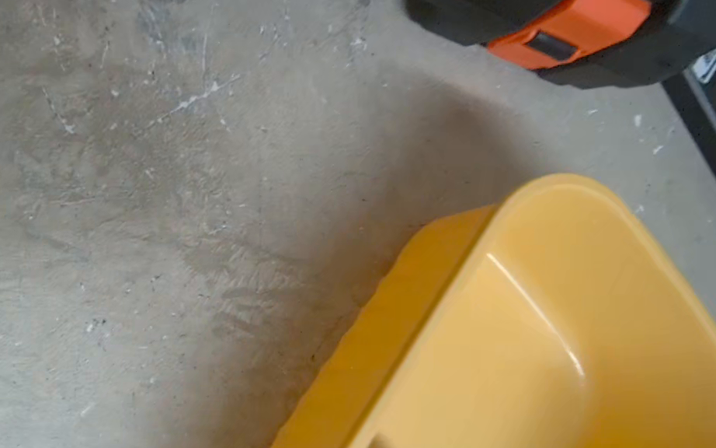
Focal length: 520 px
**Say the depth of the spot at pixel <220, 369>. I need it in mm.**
209 mm, roughly.

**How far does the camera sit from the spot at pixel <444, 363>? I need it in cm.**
27.2 cm from the camera.

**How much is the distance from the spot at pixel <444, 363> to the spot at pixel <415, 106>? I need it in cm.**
I get 11.8 cm.

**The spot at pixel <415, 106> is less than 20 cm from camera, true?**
no

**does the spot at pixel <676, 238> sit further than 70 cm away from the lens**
no

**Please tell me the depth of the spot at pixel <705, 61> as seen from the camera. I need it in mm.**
About 375 mm.

